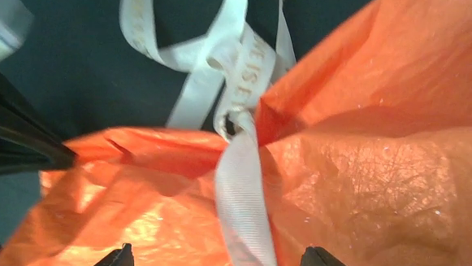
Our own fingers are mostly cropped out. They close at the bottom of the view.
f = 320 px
Prompt: how far ahead along the gripper direction is the crinkled orange paper at (148, 188)
(in cm)
Response: 6.3cm

Prompt: Looking at the image, does the crinkled orange paper at (148, 188) sit to the right of the end effector? Reply YES or NO.
Response: NO

